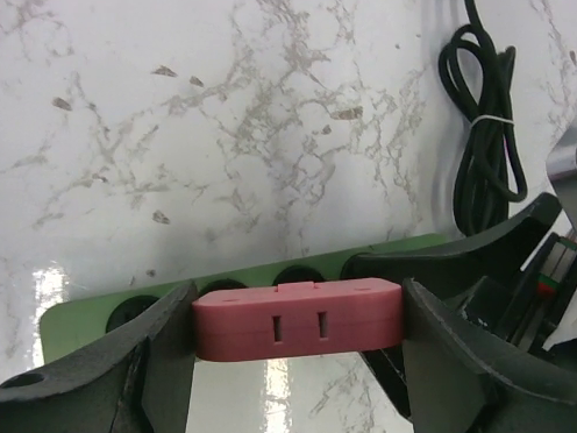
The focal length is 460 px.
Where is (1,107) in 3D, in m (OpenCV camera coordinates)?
(-0.159, -0.060, 0.261)

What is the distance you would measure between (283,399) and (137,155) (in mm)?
178

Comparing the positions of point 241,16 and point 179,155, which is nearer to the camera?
point 179,155

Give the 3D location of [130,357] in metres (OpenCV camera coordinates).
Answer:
(-0.030, 0.027, 0.087)

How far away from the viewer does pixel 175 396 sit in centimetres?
11.0

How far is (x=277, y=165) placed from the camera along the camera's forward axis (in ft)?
1.01

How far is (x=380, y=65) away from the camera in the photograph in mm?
341

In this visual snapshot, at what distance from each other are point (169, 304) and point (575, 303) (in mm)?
133

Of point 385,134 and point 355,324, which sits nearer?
point 355,324

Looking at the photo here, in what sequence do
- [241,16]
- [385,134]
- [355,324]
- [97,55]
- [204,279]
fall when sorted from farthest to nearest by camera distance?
[385,134] → [241,16] → [97,55] → [204,279] → [355,324]

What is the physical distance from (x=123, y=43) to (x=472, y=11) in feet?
0.81

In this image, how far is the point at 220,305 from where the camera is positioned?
13.0cm

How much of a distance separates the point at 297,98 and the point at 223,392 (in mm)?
199

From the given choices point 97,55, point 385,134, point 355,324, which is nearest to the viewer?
point 355,324

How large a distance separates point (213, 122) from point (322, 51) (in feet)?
0.32

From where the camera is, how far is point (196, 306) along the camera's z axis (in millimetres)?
130

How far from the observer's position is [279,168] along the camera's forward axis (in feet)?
1.01

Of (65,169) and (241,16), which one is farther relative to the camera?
(241,16)

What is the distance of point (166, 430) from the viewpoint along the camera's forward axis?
10.2 cm

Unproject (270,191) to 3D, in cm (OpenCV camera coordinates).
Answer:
(-1.2, -1.6, 30.3)

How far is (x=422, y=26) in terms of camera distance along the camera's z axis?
1.172ft

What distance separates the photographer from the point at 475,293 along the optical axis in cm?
15.6

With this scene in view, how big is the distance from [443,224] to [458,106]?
93 millimetres
